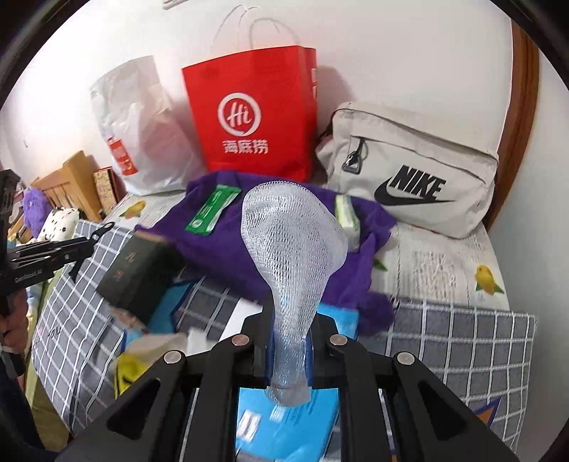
How far does the camera sit from the spot at pixel (258, 386)?
Answer: I'd estimate 0.062m.
Is it more than 0.1m from the camera to the spot at pixel (360, 285)?
Answer: Yep
Compute the depth of the spot at pixel (313, 428) in camera coordinates.
Answer: 0.123m.
Looking at this photo, is the spot at pixel (131, 202) farther from the camera than the spot at pixel (383, 208)?
Answer: Yep
Tell me the distance from the viewpoint to the spot at pixel (127, 101).
Answer: About 0.268m.
The spot at pixel (424, 101) is less than 0.1m from camera, true?
Answer: Nope
Say how far the spot at pixel (424, 101) is from the spot at pixel (127, 101).
Answer: approx 0.604m
